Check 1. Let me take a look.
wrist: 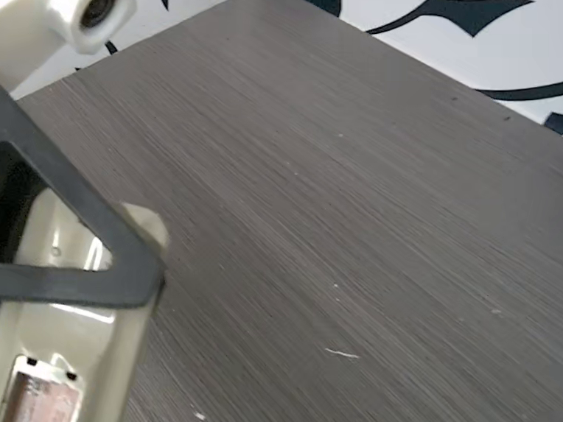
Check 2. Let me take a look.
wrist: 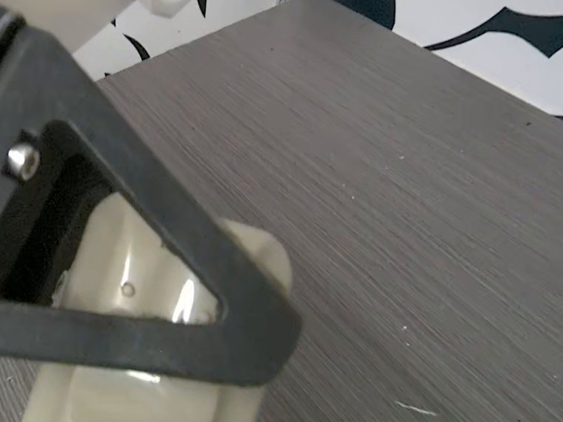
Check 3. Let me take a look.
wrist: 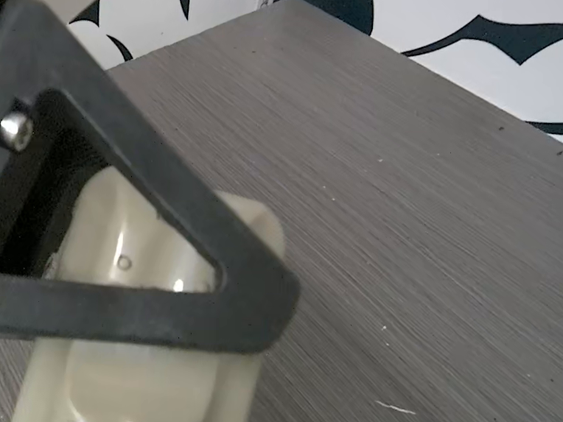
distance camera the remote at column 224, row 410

About 4.0 inches

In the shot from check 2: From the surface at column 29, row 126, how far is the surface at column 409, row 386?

About 13.3 inches

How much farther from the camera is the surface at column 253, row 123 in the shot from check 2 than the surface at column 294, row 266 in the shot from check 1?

3.4 inches

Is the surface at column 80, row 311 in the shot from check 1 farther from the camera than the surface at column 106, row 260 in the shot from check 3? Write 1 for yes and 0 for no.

1

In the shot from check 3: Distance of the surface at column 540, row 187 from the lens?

About 21.6 inches

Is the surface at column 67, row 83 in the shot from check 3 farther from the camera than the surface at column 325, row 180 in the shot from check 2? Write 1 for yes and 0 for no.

0

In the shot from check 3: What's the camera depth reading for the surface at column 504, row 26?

About 24.8 inches

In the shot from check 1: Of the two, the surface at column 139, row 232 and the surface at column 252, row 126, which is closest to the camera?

The surface at column 139, row 232

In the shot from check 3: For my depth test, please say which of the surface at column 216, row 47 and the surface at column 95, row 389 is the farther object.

The surface at column 216, row 47

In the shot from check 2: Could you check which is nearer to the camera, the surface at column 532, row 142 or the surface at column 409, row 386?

The surface at column 409, row 386

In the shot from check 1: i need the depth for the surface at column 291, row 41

About 26.3 inches

